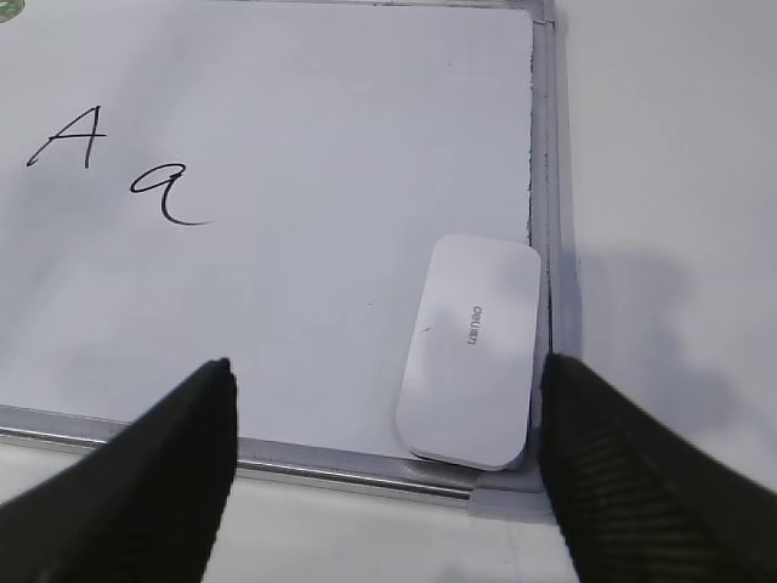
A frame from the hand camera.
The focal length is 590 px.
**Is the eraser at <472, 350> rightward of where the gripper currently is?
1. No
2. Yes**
2

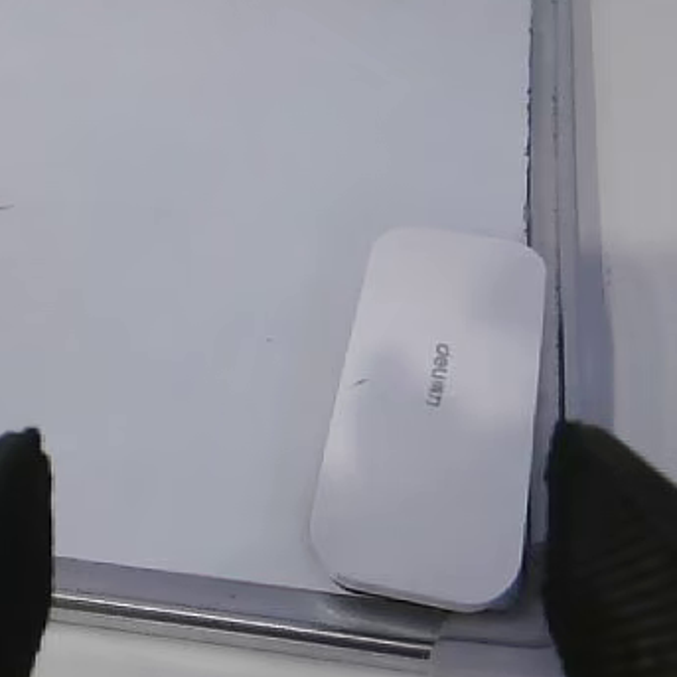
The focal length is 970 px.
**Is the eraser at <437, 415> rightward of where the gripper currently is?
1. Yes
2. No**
1

